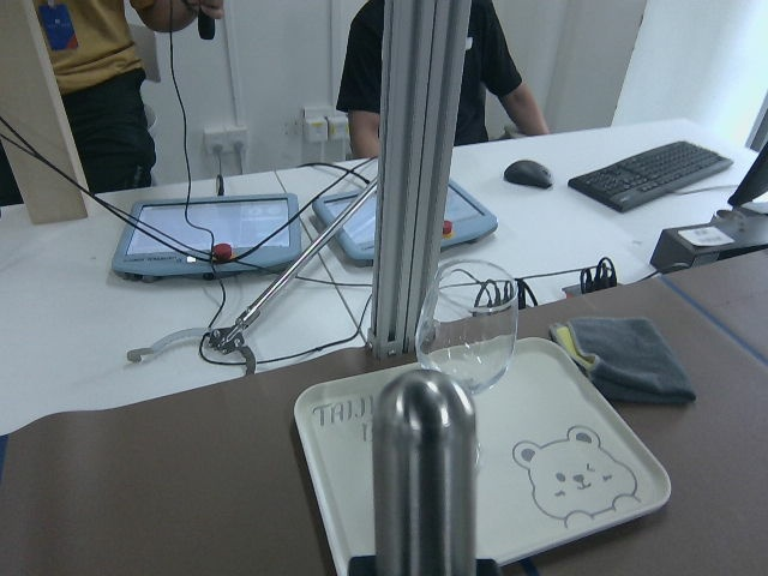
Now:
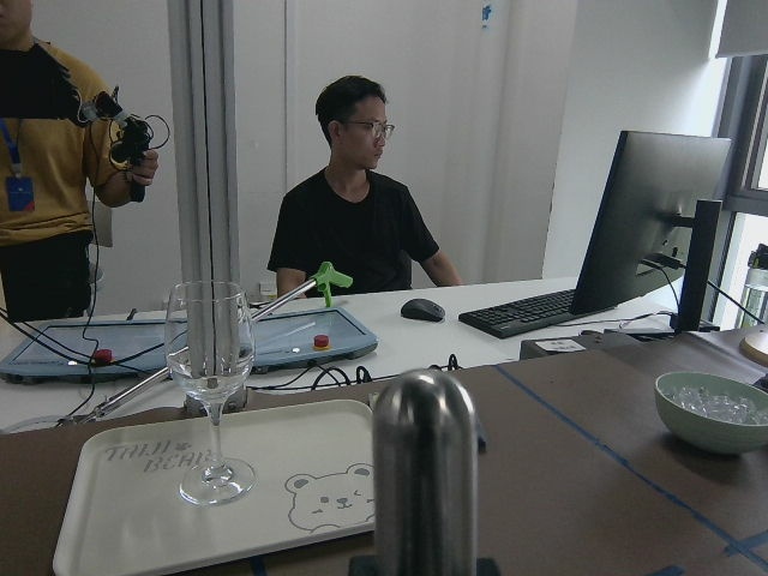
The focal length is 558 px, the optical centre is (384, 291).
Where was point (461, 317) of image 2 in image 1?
[571, 183]
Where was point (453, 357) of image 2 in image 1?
[606, 260]
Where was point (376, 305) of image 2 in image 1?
[473, 164]
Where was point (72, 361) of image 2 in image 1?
[190, 258]
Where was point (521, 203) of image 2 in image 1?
[605, 15]
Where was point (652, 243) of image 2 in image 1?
out of view
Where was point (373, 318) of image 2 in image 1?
[476, 185]
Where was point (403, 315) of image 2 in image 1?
[507, 179]
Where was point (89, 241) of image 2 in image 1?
[141, 81]
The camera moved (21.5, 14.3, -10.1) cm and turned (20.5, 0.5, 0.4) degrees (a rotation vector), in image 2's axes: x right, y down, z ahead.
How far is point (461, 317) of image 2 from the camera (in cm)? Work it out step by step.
Same point in image 1: (571, 183)
Lens distortion: small
Without the rotation = (571, 183) rotated by (-20.5, -0.5, -0.4) degrees = (565, 384)
Disparity in x = 565 - 461 = 104 px
Pixels from centre = 565 - 384 = 181 px
Depth = (focal length * move right - pixels from centre * move ahead) / disparity = (558 * 21.5 - 181 * (-10.1)) / 104 = (11997 - (-1828.1)) / 104 = 13825.1 / 104 = 132.9 cm
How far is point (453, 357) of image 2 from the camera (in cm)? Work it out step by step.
Same point in image 1: (606, 260)
Lens distortion: small
Without the rotation = (606, 260) rotated by (-20.5, -0.5, -0.4) degrees = (611, 463)
Disparity in x = 611 - 453 = 158 px
Pixels from centre = 611 - 384 = 227 px
Depth = (focal length * move right - pixels from centre * move ahead) / disparity = (558 * 21.5 - 227 * (-10.1)) / 158 = (11997 - (-2292.7)) / 158 = 14289.7 / 158 = 90.4 cm
